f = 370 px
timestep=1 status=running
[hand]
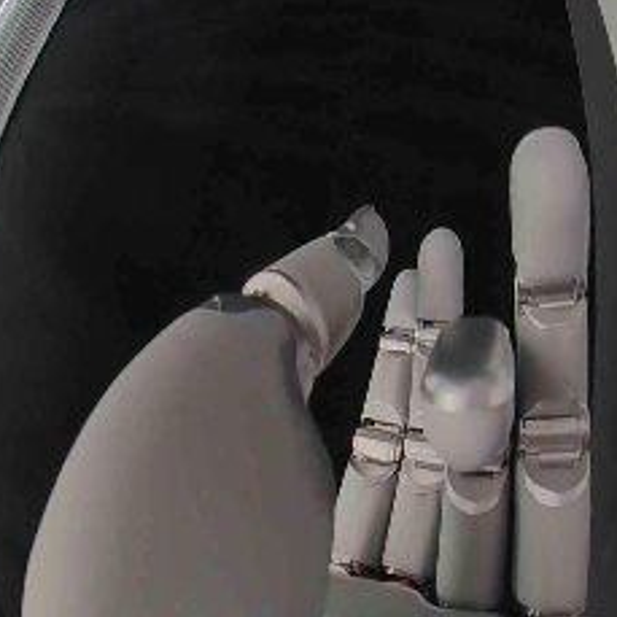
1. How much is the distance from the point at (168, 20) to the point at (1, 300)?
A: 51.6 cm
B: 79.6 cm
B
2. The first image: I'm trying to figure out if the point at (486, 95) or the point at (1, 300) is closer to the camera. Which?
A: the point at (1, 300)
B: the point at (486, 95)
B
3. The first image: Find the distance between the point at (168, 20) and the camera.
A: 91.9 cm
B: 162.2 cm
A
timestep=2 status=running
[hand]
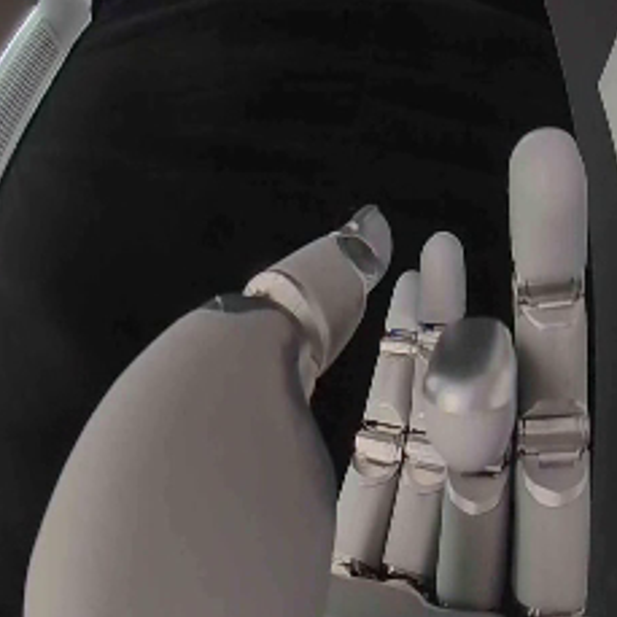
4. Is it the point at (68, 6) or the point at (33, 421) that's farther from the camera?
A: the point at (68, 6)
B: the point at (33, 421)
A
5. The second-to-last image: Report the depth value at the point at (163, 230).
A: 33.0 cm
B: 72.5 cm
B
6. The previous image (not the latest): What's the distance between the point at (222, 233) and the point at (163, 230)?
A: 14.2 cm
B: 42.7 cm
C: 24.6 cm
A
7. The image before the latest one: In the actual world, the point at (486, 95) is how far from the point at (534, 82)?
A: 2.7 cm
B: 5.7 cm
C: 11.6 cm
C
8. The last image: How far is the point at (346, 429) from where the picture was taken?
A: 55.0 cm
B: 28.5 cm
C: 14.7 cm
A
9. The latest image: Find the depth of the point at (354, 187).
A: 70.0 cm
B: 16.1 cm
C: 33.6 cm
A
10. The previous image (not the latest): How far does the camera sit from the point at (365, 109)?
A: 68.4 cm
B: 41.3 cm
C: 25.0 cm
A
